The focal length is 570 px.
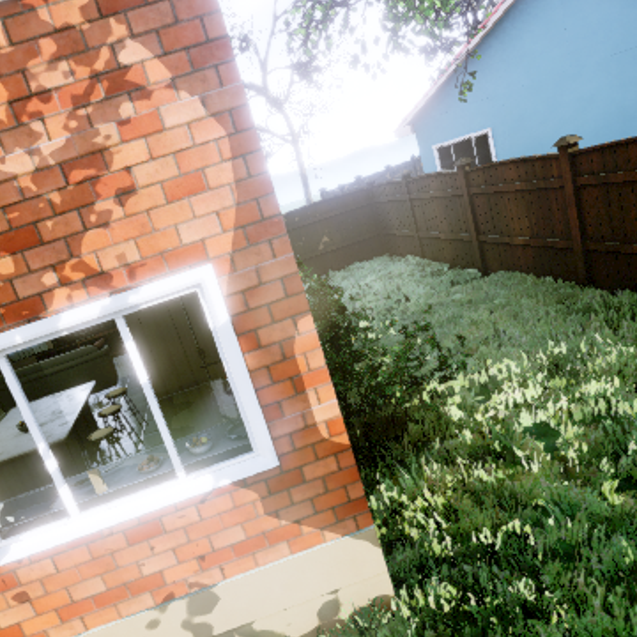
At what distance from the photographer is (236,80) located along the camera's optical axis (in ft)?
10.8

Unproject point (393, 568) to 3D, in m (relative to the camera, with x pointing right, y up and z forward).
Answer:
(0.59, -2.00, 4.42)

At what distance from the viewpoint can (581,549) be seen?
4.06 meters

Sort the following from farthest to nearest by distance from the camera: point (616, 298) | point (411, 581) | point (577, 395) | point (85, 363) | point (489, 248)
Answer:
point (489, 248)
point (85, 363)
point (616, 298)
point (577, 395)
point (411, 581)

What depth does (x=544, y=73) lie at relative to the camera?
1841 cm

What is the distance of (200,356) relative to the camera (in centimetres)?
838

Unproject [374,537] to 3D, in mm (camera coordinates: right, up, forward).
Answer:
(388, -1579, 3995)

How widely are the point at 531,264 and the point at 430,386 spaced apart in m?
4.75

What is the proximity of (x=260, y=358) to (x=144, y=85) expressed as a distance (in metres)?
1.70

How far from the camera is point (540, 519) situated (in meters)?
4.47

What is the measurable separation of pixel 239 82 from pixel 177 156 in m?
0.54

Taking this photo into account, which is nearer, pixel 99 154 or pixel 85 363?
pixel 99 154

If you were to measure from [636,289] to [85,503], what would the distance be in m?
8.26

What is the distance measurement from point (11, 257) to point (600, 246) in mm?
8601

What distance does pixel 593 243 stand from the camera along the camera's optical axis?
30.7 ft

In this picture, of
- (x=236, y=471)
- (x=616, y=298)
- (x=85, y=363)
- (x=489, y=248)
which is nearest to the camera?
(x=236, y=471)

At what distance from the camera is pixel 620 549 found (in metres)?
4.07

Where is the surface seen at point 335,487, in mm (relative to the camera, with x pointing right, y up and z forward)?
(104, -1179, 3856)

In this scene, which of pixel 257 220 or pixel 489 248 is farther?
pixel 489 248

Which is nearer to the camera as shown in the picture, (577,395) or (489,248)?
(577,395)

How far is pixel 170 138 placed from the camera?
10.6 ft

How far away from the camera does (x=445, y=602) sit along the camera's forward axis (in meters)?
3.86

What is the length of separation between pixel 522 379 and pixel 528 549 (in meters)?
2.98
